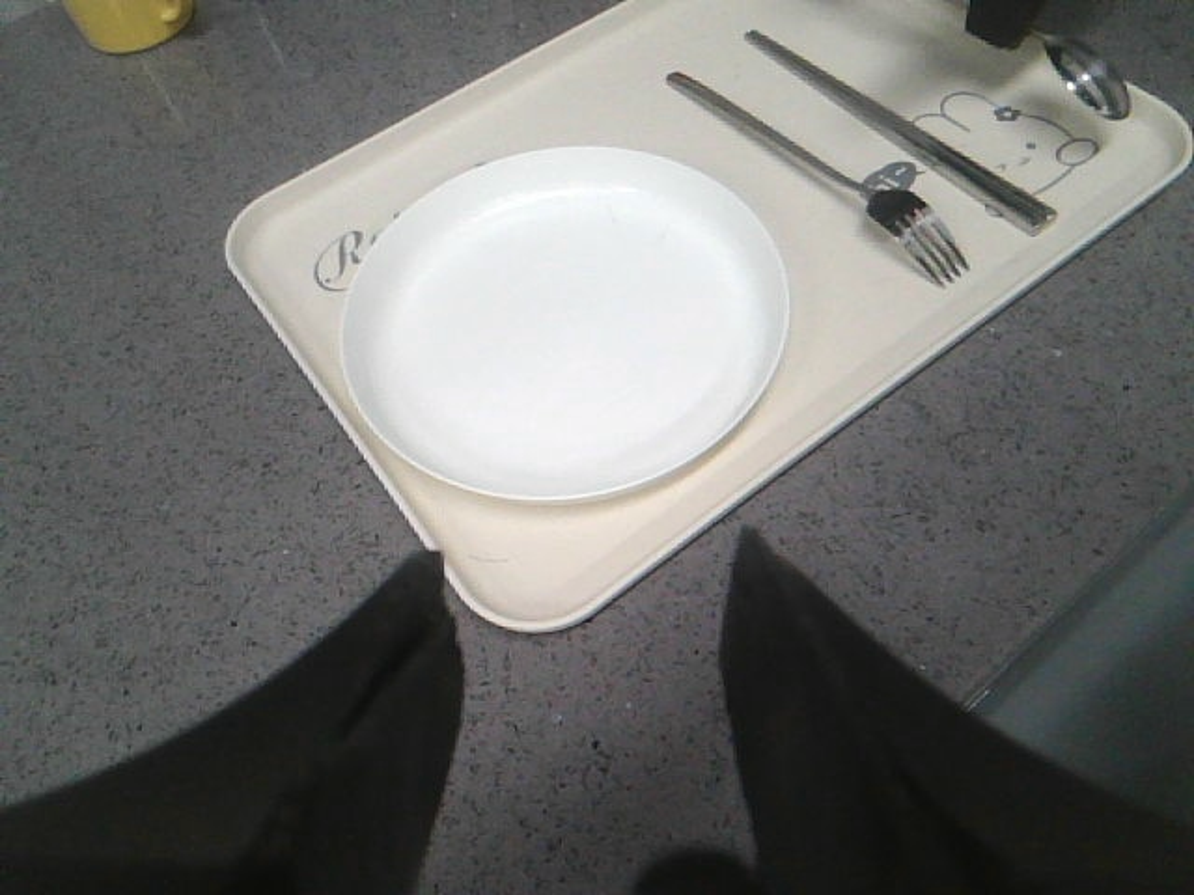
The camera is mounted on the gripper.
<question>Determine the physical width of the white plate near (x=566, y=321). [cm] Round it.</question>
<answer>Around 18 cm across.</answer>
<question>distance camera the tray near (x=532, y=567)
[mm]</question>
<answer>That's 330 mm.</answer>
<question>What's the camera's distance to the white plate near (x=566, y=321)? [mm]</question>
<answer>Maybe 388 mm.</answer>
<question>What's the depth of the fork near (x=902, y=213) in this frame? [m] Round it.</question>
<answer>It's roughly 0.38 m from the lens.</answer>
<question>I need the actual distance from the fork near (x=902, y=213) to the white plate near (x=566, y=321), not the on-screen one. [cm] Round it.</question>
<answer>It's about 15 cm.</answer>
